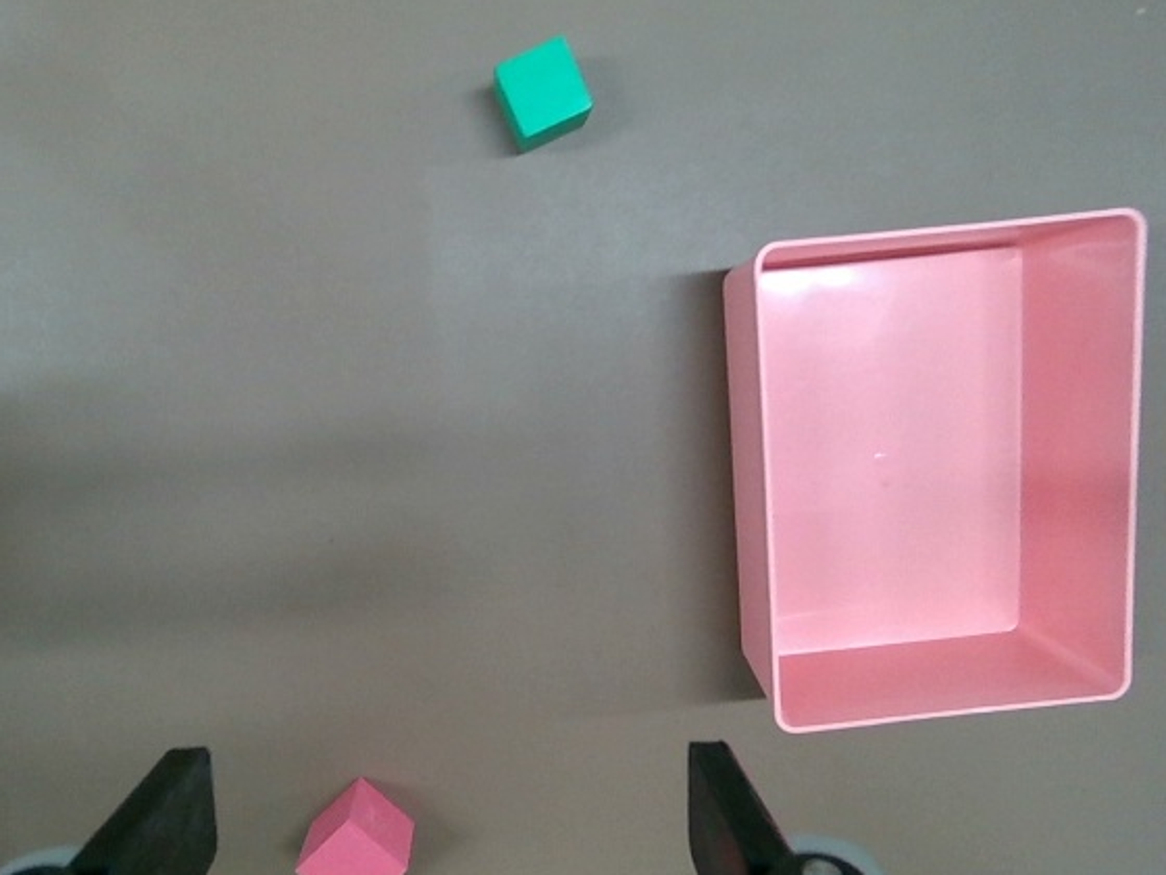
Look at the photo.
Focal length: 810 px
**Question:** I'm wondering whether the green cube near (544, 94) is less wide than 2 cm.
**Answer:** No

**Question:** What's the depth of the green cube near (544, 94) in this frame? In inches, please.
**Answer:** 20.3 in

